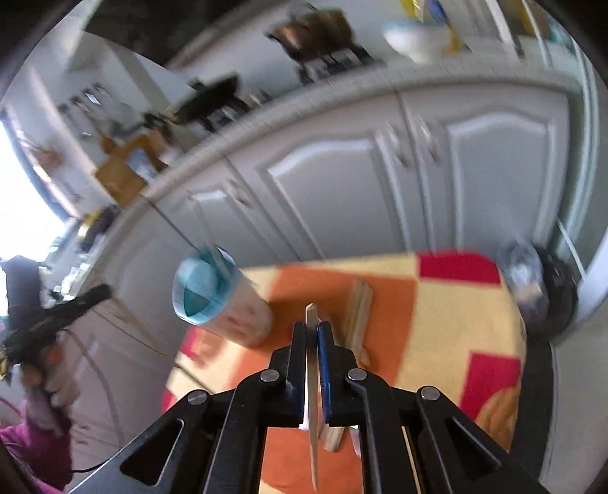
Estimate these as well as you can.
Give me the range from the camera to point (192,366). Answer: 399 mm
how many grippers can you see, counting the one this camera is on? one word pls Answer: Two
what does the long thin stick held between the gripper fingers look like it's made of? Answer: It looks like it's made of wood.
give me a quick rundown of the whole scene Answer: It's a kitchen seen at a tilt, with pale cabinets, a counter and pans on the stove in the background. A table with an orange, red and cream patterned cover has a container and some sticks on it, and the black gripper in front is holding a thin stick. Another black gripper device is at the left, with a hand and a pink sleeve next to it.
